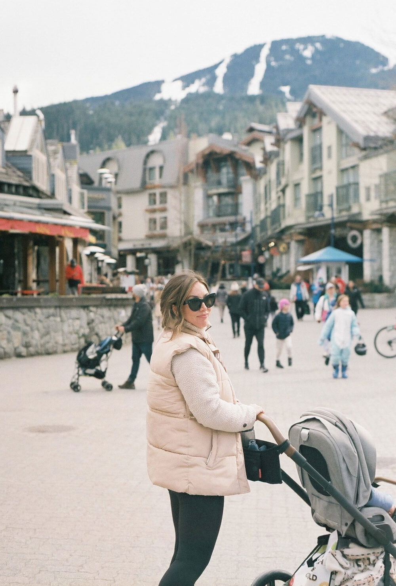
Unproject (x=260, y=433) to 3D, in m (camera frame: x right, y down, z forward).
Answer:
(0.68, 1.51, 7.76)

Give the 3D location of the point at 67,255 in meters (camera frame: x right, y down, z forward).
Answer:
(-6.97, -2.00, 38.47)

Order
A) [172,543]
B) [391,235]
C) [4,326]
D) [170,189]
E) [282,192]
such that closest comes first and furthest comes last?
1. [172,543]
2. [4,326]
3. [391,235]
4. [282,192]
5. [170,189]

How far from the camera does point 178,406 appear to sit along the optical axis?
279 cm

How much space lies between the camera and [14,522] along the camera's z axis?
4.83 metres

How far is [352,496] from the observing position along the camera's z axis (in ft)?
8.92

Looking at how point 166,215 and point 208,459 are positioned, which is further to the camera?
point 166,215

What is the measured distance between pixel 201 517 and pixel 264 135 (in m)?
67.5

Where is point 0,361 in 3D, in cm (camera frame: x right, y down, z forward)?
(-443, 154, 1620)

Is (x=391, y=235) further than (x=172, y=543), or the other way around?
(x=391, y=235)

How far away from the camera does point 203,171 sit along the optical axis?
73.0 meters

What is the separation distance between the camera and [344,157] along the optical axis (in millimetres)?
41719

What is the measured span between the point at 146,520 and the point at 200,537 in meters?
2.22

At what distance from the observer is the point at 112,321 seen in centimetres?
2103

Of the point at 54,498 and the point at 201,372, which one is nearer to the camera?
the point at 201,372

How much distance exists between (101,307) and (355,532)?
1771 centimetres

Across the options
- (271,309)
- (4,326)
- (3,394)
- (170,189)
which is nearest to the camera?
(3,394)

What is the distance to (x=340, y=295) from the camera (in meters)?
13.0

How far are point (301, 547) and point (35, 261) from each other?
84.0 feet

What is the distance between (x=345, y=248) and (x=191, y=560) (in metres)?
43.3

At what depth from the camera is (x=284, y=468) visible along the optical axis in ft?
20.6

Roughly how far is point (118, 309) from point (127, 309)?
1044 mm

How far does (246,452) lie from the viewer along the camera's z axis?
288cm
